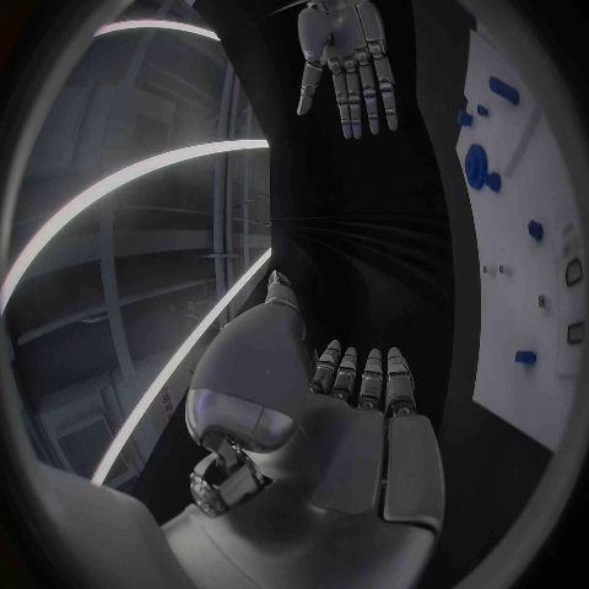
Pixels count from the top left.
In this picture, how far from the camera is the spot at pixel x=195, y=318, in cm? 200.1 centimeters.
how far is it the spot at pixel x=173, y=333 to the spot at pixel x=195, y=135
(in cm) 225.6 centimeters.
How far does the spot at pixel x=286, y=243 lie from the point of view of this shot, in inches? 52.4 inches.
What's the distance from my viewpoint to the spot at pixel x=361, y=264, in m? 0.938 meters.
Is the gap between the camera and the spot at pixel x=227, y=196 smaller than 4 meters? Yes.
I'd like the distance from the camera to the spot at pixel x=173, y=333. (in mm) 1938 millimeters.
